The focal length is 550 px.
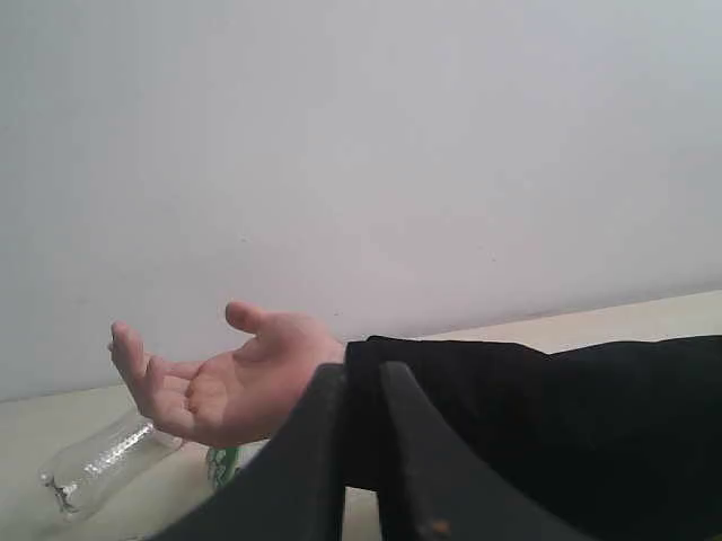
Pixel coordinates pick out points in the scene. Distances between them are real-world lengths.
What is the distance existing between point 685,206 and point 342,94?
41.6cm

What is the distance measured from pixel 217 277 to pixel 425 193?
286mm

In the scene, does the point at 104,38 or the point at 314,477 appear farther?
the point at 104,38

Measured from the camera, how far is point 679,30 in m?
0.584

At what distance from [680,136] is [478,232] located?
241mm

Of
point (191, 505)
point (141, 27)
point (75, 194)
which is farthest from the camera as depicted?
point (75, 194)

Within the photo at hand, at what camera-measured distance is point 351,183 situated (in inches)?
26.01

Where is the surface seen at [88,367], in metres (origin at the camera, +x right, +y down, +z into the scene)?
(-0.371, 0.165, 0.771)

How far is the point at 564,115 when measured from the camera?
621mm

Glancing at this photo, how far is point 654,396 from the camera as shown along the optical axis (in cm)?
24.9

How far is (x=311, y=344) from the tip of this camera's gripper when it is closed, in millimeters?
197

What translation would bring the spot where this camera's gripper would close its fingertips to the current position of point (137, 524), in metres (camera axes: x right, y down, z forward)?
(-0.192, 0.204, 0.362)

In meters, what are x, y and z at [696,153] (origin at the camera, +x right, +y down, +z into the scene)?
(0.377, -0.106, 0.628)

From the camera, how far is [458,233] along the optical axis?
2.214ft

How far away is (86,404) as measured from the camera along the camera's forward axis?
2.386 ft

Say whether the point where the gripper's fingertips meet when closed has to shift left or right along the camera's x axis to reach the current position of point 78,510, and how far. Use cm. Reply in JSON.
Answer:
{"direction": "left", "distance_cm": 25.1}

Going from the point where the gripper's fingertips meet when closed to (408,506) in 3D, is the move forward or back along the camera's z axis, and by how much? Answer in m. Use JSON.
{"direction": "back", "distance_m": 0.046}

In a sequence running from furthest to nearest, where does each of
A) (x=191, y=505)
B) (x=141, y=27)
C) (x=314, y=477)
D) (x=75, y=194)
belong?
(x=75, y=194), (x=141, y=27), (x=191, y=505), (x=314, y=477)

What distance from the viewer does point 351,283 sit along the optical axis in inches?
27.78

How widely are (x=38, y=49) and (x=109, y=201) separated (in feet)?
0.602

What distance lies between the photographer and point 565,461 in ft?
0.811

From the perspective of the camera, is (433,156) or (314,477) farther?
(433,156)

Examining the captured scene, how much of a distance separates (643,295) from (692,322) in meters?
0.084

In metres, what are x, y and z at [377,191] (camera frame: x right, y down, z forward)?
(0.022, -0.068, 0.663)

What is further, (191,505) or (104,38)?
(104,38)

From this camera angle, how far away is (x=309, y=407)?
3.69 inches

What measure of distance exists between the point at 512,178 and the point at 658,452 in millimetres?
446
